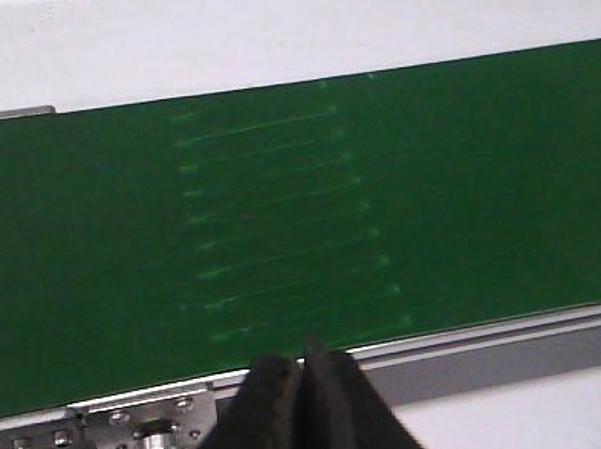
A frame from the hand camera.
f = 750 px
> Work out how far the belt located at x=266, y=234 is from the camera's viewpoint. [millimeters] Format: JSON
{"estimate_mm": 326}
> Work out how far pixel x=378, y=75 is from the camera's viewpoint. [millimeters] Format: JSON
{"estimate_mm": 382}
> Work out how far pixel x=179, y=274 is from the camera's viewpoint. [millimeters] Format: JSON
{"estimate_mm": 313}
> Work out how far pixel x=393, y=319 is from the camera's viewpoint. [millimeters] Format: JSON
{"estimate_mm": 304}
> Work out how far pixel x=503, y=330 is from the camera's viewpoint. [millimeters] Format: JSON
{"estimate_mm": 309}
